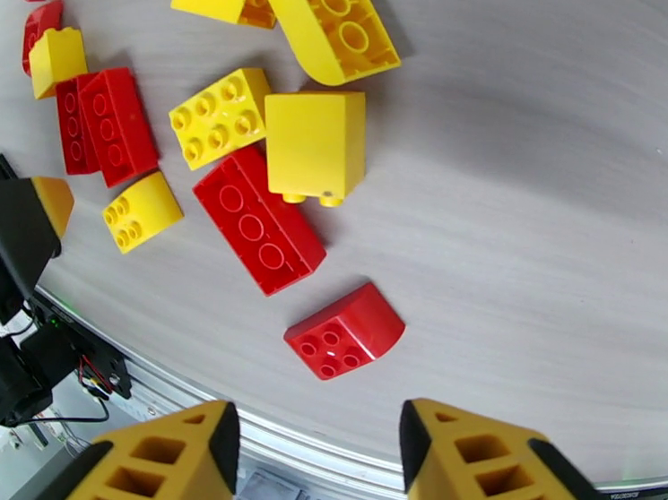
The curved red brick is located 87 millimetres from the end effector's fingertips.
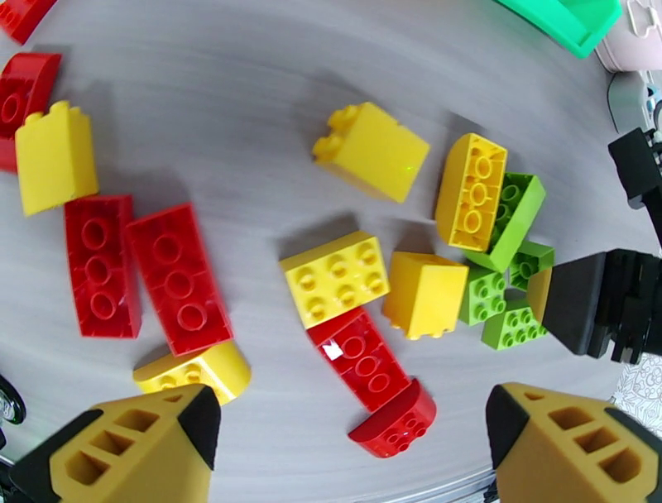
The rounded red brick at (392, 424) is located 135 millimetres from the end effector's fingertips.
